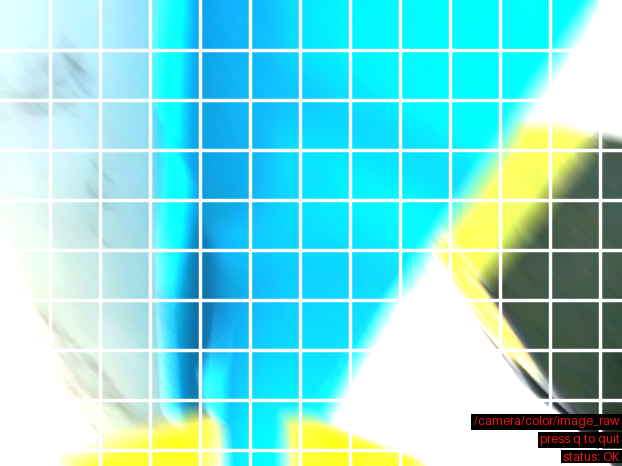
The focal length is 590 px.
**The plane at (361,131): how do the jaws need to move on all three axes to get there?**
19 mm right, 41 mm up and 36 mm forward

